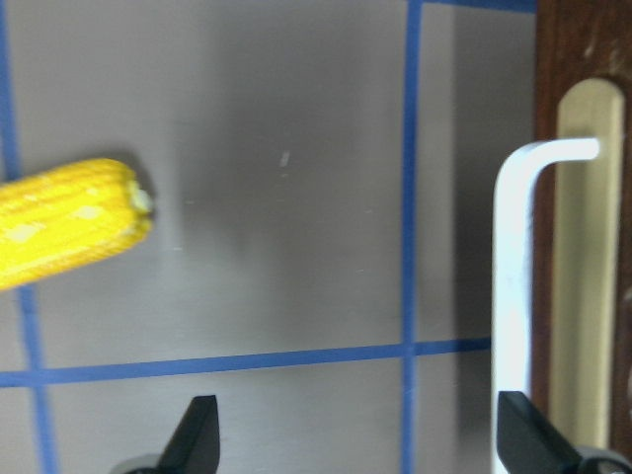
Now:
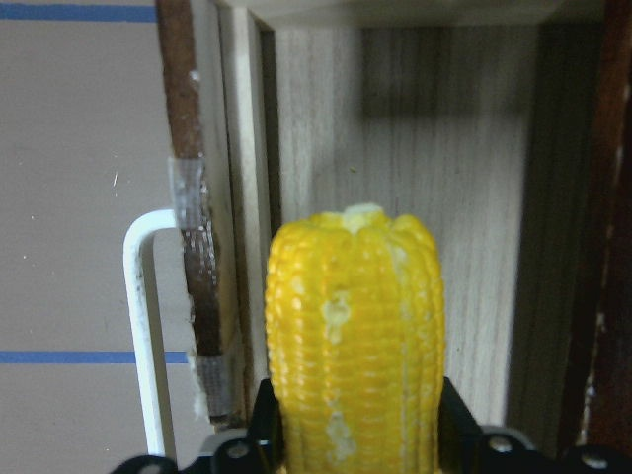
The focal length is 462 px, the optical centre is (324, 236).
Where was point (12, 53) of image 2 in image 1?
[179, 35]
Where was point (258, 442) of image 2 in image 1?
on the gripper
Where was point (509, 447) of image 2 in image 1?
on the gripper
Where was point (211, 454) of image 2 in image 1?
on the gripper
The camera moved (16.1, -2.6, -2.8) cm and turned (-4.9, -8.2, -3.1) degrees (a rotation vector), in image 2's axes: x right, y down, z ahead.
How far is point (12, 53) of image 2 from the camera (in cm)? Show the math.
Match in image 1: (179, 35)
Lens distortion: small
Corrected for the turn = (179, 35) rotated by (4.9, 8.2, 3.1) degrees = (257, -12)
Parallax in x = 257 - 12 = 245 px
Pixels from centre = 257 - 324 = -67 px
Depth = (focal length * move right - pixels from centre * move ahead) / parallax = (462 * 16.1 - (-67) * (-2.8)) / 245 = (7438.2 - 187.6) / 245 = 7250.6 / 245 = 29.6 cm
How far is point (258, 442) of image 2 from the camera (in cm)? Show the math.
Match in image 1: it moves with the camera, so can't triangulate
Estimated depth ~ 11.5 cm
